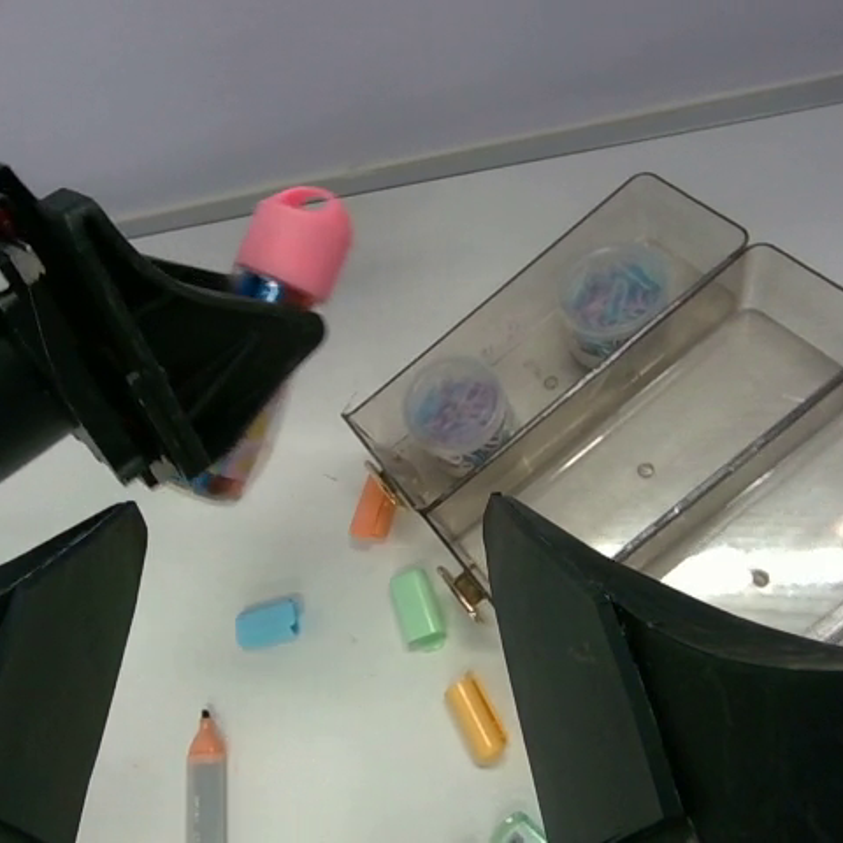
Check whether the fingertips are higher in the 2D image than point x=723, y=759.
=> Yes.
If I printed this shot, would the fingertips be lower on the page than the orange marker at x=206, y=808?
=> No.
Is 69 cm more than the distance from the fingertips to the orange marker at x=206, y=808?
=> Yes.
